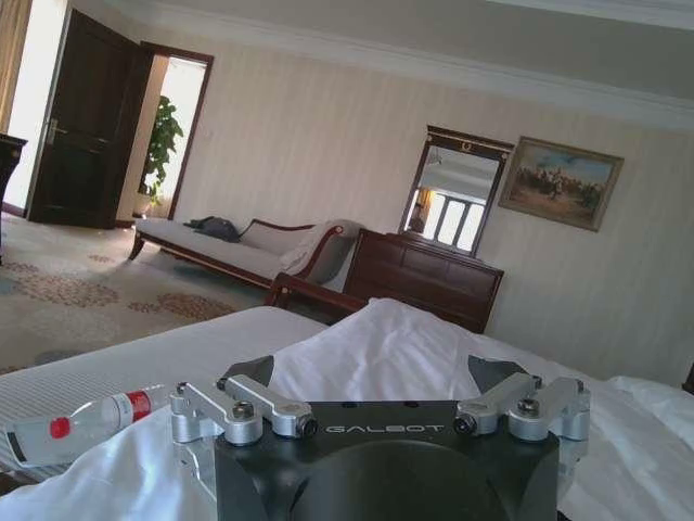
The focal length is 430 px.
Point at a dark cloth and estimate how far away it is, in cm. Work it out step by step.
Pixel: (215, 227)
Endpoints: (191, 220), (239, 234)
Apparent span = √((239 − 191)² + (234 − 220)²) = 50 px
Physical span ≈ 47.6 cm
Distance = focal length × physical span ÷ apparent span = 430 × 47.6 ÷ 50 = 409.4 cm
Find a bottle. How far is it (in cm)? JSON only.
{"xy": [51, 440], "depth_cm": 68.3}
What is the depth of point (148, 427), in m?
0.51
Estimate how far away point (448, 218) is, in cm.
362.1
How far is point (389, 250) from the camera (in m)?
3.34
